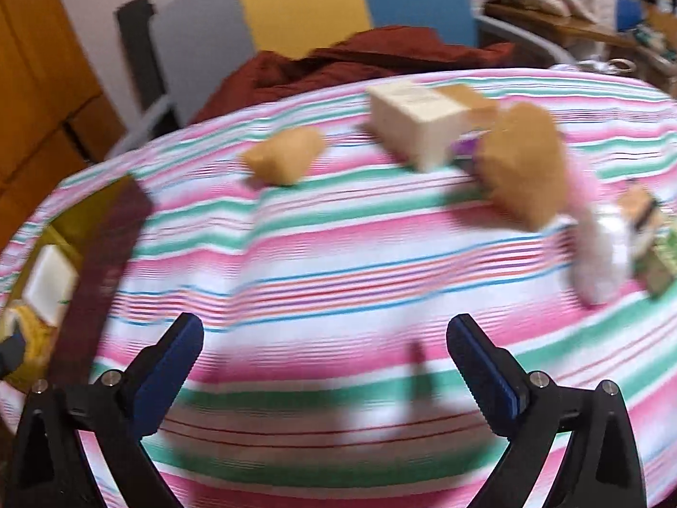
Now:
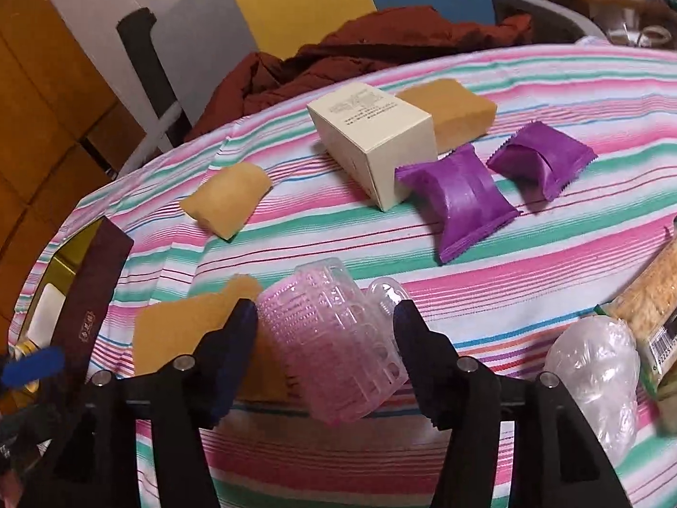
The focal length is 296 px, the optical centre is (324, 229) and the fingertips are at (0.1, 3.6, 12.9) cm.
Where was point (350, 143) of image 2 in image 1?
[408, 118]
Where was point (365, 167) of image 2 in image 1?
[417, 137]
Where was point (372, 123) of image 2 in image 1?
[427, 104]
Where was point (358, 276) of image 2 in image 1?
[427, 205]
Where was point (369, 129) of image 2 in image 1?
[426, 108]
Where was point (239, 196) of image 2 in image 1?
[303, 150]
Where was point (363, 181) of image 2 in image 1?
[409, 149]
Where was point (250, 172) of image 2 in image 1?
[311, 134]
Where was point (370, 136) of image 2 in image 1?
[429, 112]
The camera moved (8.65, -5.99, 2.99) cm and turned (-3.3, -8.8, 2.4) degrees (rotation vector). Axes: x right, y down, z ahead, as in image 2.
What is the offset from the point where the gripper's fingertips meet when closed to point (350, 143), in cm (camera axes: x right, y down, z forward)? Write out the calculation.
Same point in image 1: (408, 118)
Lens distortion: too large to triangulate
Depth ≈ 17.1 cm
Right of the camera ≈ 1.6 cm
Down from the camera ≈ -5.1 cm
From the fingertips = (right, down, depth) - fingertips = (1.6, -5.1, 17.1) - (0.1, 3.6, 12.9) = (1.5, -8.7, 4.2) cm
Between the fingers? no
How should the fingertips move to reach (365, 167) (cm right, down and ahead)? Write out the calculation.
Same point in image 1: (417, 137)
Lens distortion: too large to triangulate
Depth ≈ 16.8 cm
Right of the camera = (x - centre x) · depth / focal length = (365 - 324) · 16.8 / 296 = 2.3 cm
Down from the camera = (y - centre y) · depth / focal length = (167 - 229) · 16.8 / 296 = -3.5 cm
From the fingertips = (right, down, depth) - fingertips = (2.3, -3.5, 16.8) - (0.1, 3.6, 12.9) = (2.2, -7.1, 3.9) cm
Between the fingers? no
